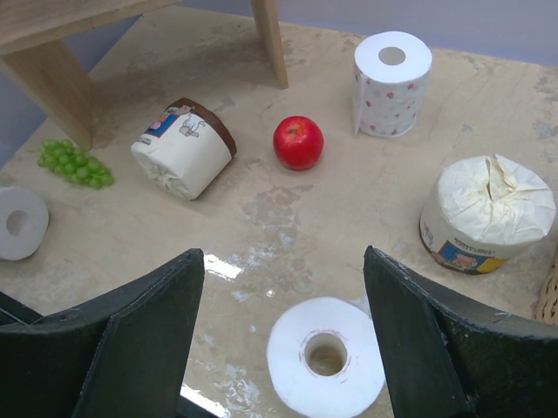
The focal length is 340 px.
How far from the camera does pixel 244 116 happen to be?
0.620m

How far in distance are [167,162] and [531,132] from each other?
0.549 meters

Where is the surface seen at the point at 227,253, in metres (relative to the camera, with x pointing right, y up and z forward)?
(-0.084, -0.057, 0.499)

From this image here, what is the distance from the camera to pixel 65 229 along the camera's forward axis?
0.557 m

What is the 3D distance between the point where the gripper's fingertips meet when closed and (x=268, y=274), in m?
0.335

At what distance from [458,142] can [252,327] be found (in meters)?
0.419

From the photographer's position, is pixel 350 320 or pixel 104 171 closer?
pixel 350 320

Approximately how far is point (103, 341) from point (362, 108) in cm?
51.5

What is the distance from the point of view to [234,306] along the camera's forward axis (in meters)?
0.463

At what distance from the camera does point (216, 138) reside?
50.0 cm

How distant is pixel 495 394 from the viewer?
0.060 metres

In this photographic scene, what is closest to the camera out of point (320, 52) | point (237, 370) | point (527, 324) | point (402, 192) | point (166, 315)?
point (527, 324)

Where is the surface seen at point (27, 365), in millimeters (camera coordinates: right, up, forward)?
(-39, -23, 51)

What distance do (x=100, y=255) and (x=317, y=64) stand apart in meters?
0.513

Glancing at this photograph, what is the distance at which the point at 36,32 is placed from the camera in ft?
1.463

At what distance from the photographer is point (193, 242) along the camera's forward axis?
515 mm

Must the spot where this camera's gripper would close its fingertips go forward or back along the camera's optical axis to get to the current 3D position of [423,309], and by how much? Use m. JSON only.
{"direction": "back", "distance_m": 0.064}

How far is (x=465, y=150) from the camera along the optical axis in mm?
527

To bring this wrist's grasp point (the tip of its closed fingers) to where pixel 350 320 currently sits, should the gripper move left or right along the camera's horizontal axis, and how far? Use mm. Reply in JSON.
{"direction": "right", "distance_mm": 62}

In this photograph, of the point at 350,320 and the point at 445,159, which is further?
the point at 445,159

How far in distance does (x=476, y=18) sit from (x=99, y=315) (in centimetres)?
72.0

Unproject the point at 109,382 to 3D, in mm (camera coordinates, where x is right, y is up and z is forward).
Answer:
(-37, -35, 70)

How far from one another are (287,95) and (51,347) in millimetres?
625

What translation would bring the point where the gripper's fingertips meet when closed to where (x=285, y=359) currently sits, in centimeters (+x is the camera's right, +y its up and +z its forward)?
(0.1, -11.6, 16.7)

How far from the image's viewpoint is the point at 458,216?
0.359 meters

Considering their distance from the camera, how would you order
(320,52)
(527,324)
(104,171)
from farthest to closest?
(320,52) > (104,171) > (527,324)
